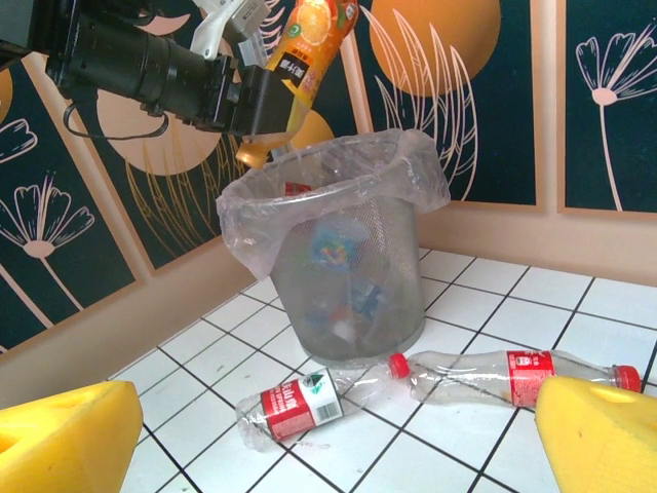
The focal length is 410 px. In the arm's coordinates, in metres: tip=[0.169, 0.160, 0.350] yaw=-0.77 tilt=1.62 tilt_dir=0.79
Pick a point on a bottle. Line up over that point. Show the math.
Bottle: at (293, 408)
Where the gripper would land: below the image
Offset right in the image ≈ -0.116 m
Offset up in the image ≈ 0.295 m
Image right, in the arm's axes = (cos(yaw), sin(yaw)) = (cos(-0.77), sin(-0.77)) = (0.718, -0.696)
Image up, in the arm's axes = (-sin(yaw), cos(yaw)) = (0.696, 0.718)
Move = offset right * image right + offset up * image up = -0.116 * (0.718, -0.696) + 0.295 * (0.696, 0.718) = (0.122, 0.293) m
New position = tip + move = (0.169, 0.160) + (0.122, 0.293) = (0.291, 0.453) m
Length of the move = sqrt(0.122^2 + 0.293^2) = 0.317 m
Lined up before the move (within 0.02 m)? 0.317 >= 0.02, so no
